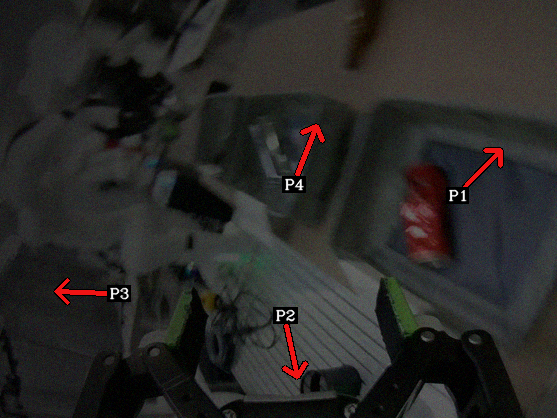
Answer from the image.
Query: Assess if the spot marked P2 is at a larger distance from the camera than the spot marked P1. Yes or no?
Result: yes
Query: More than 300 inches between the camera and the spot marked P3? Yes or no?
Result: no
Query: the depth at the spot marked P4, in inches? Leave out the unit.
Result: 19
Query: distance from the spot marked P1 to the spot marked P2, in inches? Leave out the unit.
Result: 27
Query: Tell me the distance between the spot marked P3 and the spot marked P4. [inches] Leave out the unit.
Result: 183
